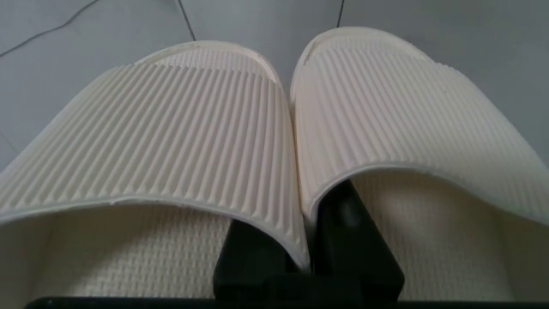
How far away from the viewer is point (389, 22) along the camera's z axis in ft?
0.775

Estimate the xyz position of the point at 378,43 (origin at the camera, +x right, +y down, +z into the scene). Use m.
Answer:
(0.062, -0.064, 0.162)

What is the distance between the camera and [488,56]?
8.00 inches

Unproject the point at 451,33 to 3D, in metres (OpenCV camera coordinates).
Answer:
(0.135, -0.091, 0.209)

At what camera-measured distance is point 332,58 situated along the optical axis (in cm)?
13.6

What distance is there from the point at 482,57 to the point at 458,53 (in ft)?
0.054

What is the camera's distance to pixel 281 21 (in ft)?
1.048

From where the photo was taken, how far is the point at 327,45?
6.46 inches

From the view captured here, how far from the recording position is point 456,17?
0.199m

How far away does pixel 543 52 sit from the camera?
181 millimetres

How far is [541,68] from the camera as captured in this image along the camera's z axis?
7.36 inches

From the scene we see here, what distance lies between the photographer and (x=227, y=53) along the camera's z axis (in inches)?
6.53

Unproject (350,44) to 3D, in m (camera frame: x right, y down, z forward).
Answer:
(0.045, -0.063, 0.161)
